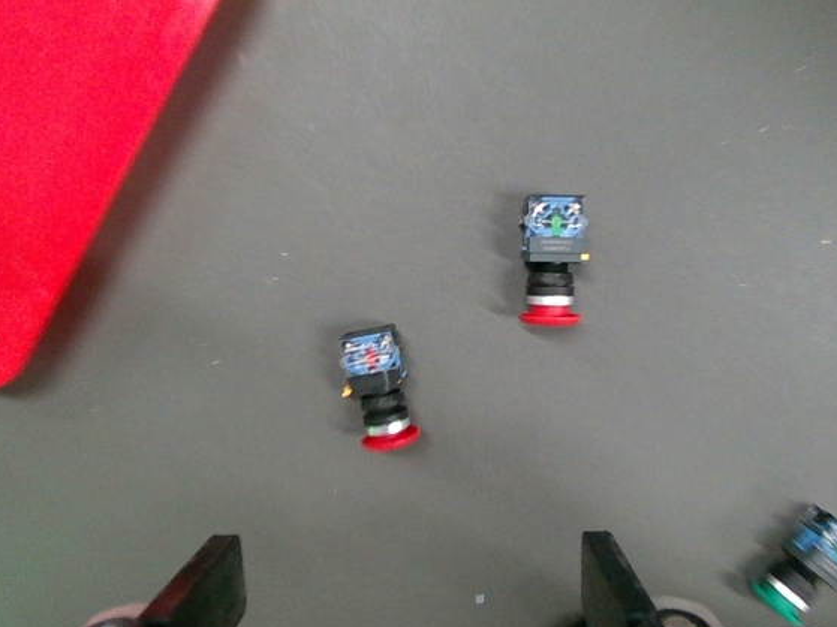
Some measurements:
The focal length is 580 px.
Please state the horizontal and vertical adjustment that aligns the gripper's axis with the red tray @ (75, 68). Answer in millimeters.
Left: 212 millimeters, then up: 214 millimeters
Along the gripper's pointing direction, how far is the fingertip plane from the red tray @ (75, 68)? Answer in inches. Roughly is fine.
~8 inches
